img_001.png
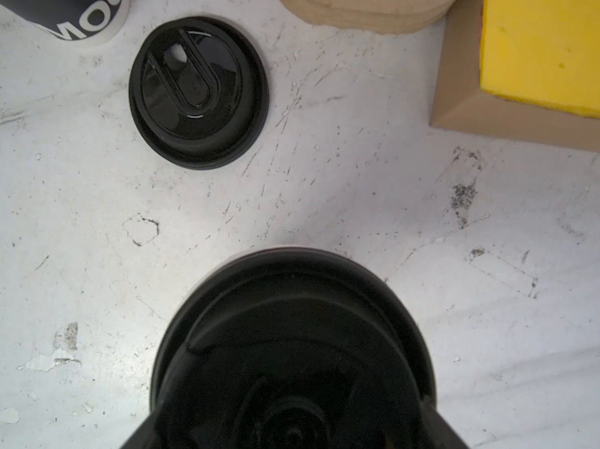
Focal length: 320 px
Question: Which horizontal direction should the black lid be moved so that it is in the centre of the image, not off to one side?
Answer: right

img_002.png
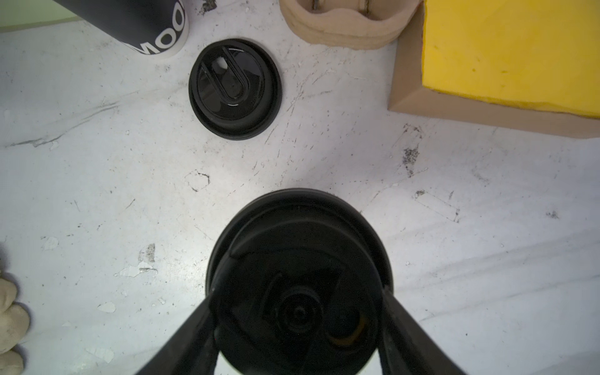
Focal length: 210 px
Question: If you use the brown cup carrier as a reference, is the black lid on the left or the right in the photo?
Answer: left

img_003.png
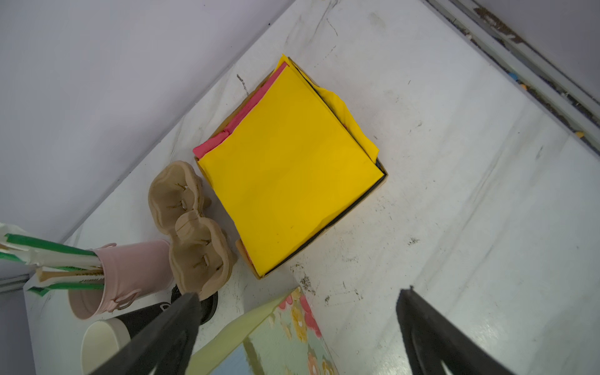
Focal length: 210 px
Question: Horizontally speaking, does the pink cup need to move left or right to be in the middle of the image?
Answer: right

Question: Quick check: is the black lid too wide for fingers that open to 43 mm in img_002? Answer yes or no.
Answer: Yes

